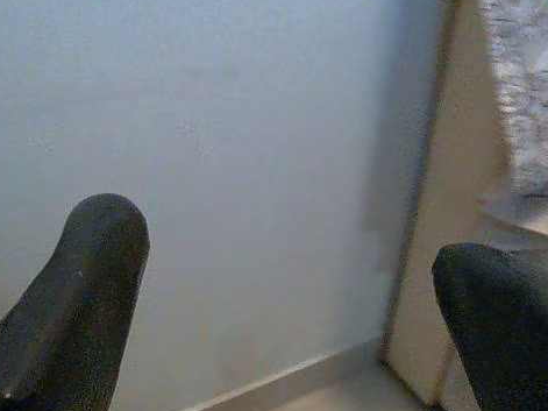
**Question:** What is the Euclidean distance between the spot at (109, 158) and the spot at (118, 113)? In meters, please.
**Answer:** about 0.053 meters

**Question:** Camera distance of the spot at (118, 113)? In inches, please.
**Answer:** about 19.6 inches

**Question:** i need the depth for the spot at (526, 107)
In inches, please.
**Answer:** about 19.4 inches

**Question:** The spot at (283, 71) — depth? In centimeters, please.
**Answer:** about 56.5 centimeters

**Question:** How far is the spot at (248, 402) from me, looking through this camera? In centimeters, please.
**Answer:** about 87.1 centimeters

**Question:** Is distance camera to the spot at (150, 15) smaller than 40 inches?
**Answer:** yes

